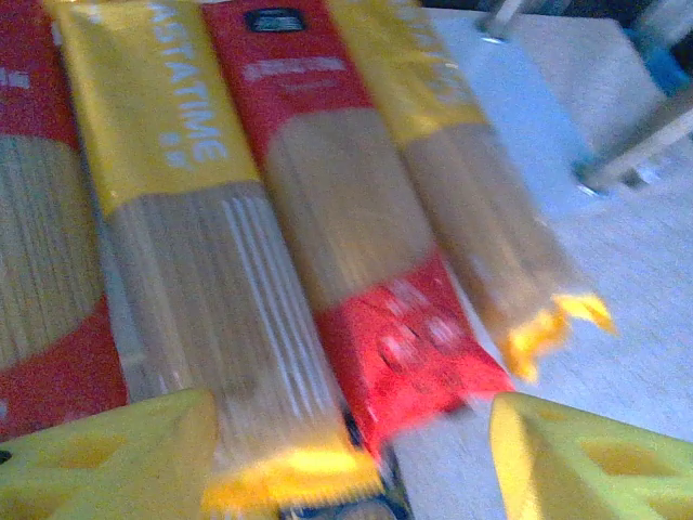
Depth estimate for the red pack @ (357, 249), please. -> 215 mm.
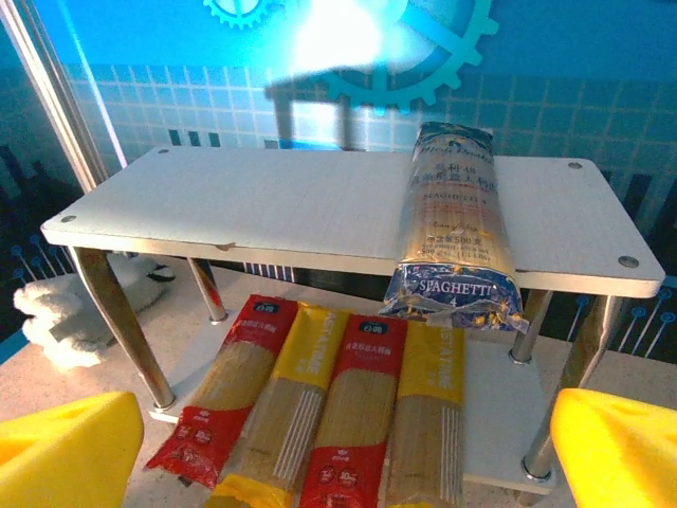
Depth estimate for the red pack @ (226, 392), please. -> 517 mm.
